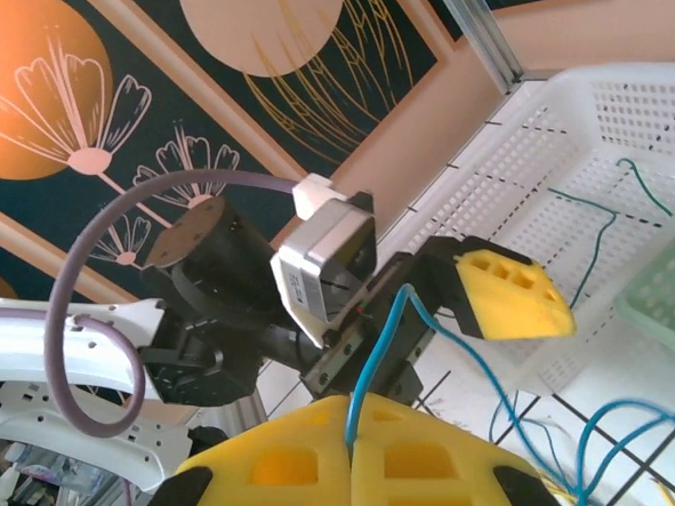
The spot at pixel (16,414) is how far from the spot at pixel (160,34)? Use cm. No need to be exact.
52 cm
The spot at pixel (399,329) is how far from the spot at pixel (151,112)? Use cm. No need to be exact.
59 cm
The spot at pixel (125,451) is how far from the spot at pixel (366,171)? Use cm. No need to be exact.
57 cm
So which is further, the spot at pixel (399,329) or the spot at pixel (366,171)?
The spot at pixel (366,171)
